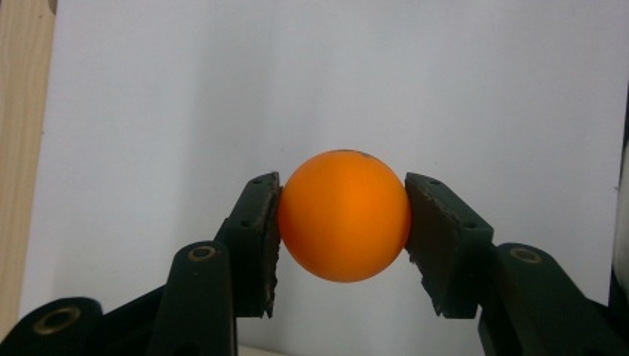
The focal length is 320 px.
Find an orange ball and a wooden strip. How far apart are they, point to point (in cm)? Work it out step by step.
Orange ball: pixel (343, 211), depth ≈ 7.7 cm
Wooden strip: pixel (27, 17), depth ≈ 34.5 cm
Offset in the image plane ≈ 36.4 cm
Depth offset = 34.5 - 7.7 = 26.8 cm
Total distance = √(offset in the image plane² + depth offset²) = √(36.4² + 26.8²) = 45.2 cm
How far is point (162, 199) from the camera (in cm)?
29.5
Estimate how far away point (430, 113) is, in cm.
26.1
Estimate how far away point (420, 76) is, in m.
0.263
